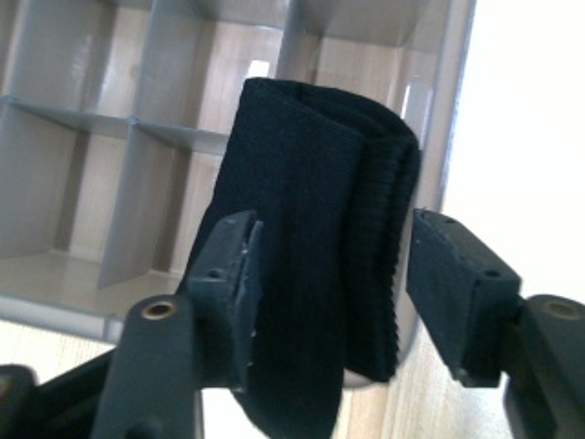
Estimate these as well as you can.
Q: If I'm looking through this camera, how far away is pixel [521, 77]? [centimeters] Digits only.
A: 21.2
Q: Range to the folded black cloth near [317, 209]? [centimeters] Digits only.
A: 11.4
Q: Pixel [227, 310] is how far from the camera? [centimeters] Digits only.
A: 7.2
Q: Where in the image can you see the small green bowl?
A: not in the image
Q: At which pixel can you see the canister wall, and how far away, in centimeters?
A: no canister wall in view
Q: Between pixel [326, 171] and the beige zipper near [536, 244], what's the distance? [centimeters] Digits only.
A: not in view
